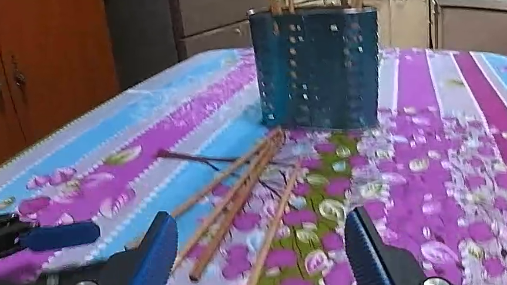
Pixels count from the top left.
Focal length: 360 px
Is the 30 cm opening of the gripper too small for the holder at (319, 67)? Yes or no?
No
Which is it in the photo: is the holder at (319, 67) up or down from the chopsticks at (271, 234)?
up
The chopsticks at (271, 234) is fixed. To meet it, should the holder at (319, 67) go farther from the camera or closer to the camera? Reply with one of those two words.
closer
